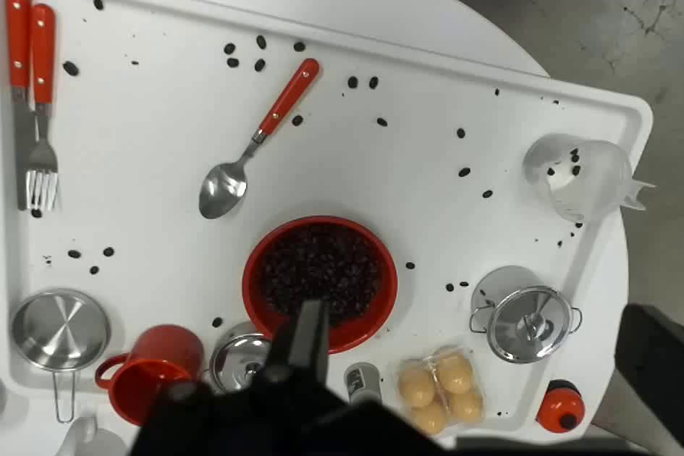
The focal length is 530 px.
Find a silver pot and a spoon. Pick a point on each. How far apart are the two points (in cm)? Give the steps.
Silver pot: at (523, 315), depth ≈ 58.5 cm
Spoon: at (224, 185), depth ≈ 55.9 cm
Difference across the image ≈ 35.2 cm
Depth difference = 58.5 - 55.9 = 2.6 cm
Straight-line distance = √(difference across the image² + depth difference²) = √(35.2² + 2.6²) = 35.3 cm
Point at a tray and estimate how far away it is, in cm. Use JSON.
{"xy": [159, 111], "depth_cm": 52.6}
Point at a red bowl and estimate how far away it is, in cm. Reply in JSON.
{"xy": [352, 331], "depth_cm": 58.9}
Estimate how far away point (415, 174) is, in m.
0.577
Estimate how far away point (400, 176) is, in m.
0.576
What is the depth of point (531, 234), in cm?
62.1
